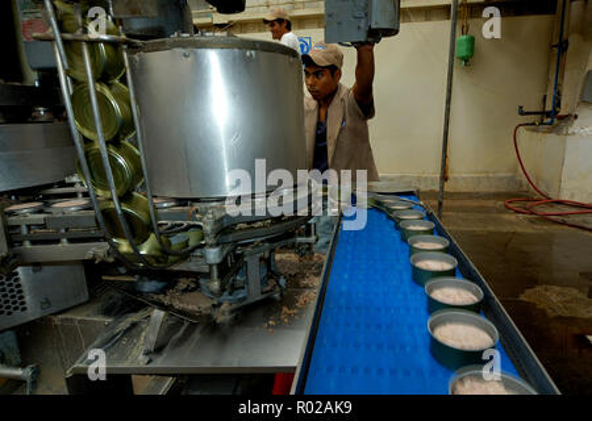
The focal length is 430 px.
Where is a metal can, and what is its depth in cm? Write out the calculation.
Location: (119, 169)
Opposite edges: (76, 167), (141, 169)
Size in the image = sqrt((141 - 76)^2 + (169 - 167)^2) = 65 px
Real size ≈ 10.1 cm
Distance from the camera = focal length * real size / size in the image = 430 * 10.1 / 65 = 66.8 cm
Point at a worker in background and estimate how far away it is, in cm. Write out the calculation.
Location: (337, 119)
Opposite edges: (326, 250), (337, 48)
Size in the image = sqrt((337 - 326)^2 + (250 - 48)^2) = 202 px
Real size ≈ 87.4 cm
Distance from the camera = focal length * real size / size in the image = 430 * 87.4 / 202 = 186.0 cm
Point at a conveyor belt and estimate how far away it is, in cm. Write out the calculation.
Location: (372, 322)
Opposite edges: (370, 209), (378, 394)
Size in the image = sqrt((378 - 370)^2 + (394 - 209)^2) = 185 px
Real size ≈ 32.5 cm
Distance from the camera = focal length * real size / size in the image = 430 * 32.5 / 185 = 75.5 cm
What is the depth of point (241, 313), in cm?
91.3
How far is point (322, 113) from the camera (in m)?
1.90
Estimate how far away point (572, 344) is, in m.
1.57
